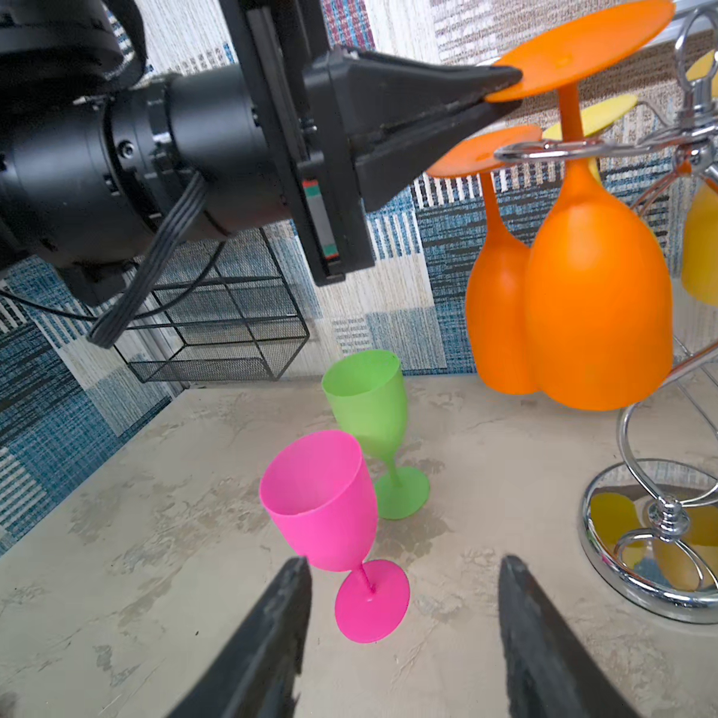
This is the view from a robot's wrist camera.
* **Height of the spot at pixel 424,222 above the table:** 23.0 cm.
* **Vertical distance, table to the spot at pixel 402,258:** 18.5 cm.
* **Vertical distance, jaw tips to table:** 28.4 cm.
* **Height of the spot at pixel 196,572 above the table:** 0.0 cm.
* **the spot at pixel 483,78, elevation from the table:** 37.3 cm.
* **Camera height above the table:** 37.3 cm.
